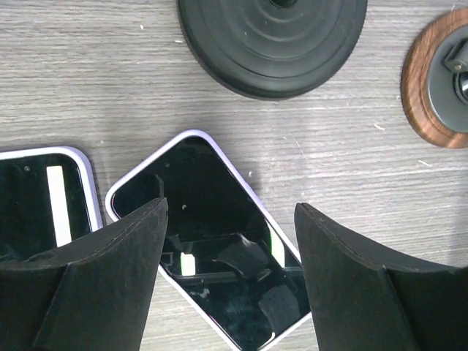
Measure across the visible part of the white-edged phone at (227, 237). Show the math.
Actual size ≈ 7.4 cm
Edges: (170, 282), (265, 209)
Apparent size = √((265 − 170)² + (282 − 209)²) = 120 px
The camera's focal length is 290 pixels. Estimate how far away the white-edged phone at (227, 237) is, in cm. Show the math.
Depth = focal length × actual size / apparent size = 290 × 7.4 / 120 = 17.9 cm
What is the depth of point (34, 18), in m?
0.15
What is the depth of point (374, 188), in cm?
20.2
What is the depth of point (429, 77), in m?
0.18
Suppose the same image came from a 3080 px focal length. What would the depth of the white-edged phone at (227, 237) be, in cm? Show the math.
Depth = focal length × actual size / apparent size = 3080 × 7.4 / 120 = 189.9 cm
